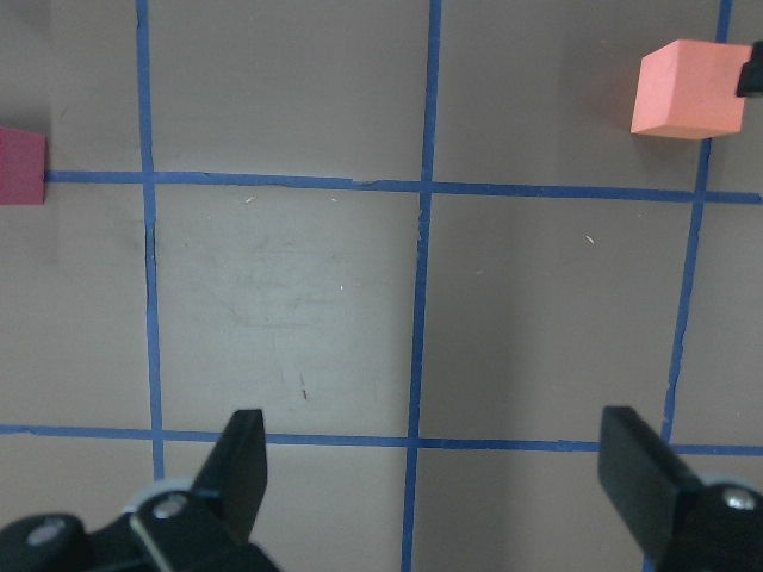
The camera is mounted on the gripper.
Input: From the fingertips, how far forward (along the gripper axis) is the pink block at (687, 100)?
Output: Roughly 0.290 meters.
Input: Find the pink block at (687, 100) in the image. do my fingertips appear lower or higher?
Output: Lower.
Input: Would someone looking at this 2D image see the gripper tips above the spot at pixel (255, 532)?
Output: Yes.
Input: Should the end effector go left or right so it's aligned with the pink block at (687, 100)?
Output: Right.
